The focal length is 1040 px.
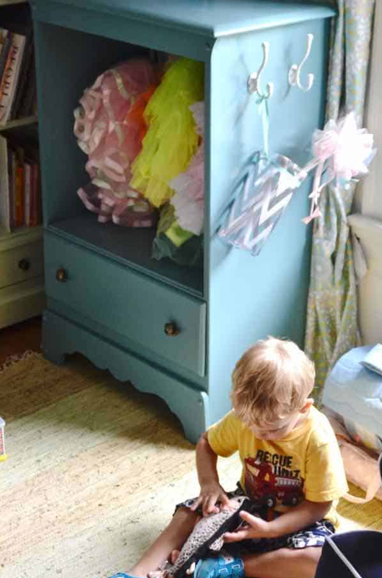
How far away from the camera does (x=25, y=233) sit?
3.06 m

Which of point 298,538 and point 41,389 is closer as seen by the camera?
point 298,538

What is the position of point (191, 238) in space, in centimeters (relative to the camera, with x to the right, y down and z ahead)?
(0, -13, 258)

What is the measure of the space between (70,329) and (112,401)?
0.24 meters

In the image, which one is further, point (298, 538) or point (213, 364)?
point (213, 364)

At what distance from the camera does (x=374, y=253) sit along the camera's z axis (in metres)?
2.59

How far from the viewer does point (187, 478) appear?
8.06 ft

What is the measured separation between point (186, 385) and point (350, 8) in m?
0.98

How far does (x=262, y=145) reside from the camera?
2393 mm

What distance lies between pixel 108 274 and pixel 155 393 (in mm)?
329

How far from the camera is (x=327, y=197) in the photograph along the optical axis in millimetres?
2567

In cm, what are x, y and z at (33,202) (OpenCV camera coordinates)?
(-47, -26, 309)

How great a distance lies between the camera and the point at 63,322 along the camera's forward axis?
2.88 metres

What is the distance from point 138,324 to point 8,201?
0.62 metres

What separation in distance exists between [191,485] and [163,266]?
0.54 m

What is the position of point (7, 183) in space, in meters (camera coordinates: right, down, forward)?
(-0.53, -0.30, 2.99)

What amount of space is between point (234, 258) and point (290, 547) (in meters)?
0.69

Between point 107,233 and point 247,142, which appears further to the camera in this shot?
point 107,233

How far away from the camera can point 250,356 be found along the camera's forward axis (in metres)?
2.00

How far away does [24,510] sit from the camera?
2.34 m

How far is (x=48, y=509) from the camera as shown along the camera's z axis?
234 cm
